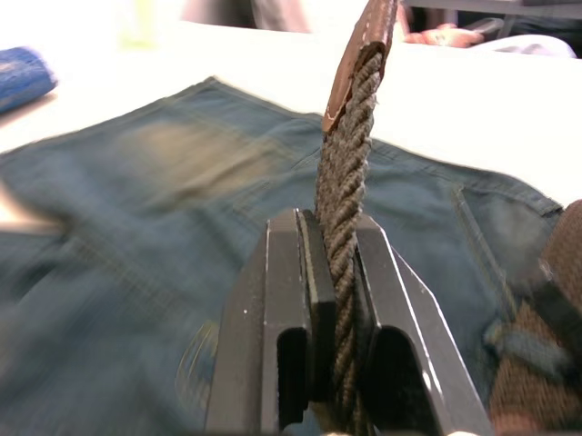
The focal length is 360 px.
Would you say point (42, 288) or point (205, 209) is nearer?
point (42, 288)

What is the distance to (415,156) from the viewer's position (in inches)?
13.40

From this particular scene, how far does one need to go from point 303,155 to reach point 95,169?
20.0 cm

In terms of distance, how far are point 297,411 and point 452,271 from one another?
208mm

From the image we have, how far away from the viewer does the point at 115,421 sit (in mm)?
174

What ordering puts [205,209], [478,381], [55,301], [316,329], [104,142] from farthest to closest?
[104,142] > [205,209] > [55,301] > [478,381] > [316,329]

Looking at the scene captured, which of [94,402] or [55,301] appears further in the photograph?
[55,301]

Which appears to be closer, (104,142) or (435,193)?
(435,193)

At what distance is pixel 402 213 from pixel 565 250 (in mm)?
116

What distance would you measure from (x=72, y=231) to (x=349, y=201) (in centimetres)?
26.3

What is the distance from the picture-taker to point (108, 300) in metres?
0.223

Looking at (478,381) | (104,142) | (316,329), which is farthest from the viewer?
(104,142)

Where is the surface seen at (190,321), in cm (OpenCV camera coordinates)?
(-5.9, 6.2, 21.2)

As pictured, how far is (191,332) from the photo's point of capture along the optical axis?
0.206 meters

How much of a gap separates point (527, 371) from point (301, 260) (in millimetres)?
160

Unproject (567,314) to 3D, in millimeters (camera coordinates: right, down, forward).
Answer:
(132, 47, 167)

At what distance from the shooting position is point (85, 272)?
0.235m

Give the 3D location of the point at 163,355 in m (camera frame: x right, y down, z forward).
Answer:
(-0.070, 0.077, 0.197)

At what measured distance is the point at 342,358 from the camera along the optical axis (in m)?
0.061

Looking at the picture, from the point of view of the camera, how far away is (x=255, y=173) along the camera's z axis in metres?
0.330

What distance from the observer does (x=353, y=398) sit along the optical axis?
0.060 meters

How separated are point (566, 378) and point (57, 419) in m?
0.243

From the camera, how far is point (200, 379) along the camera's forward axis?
185mm
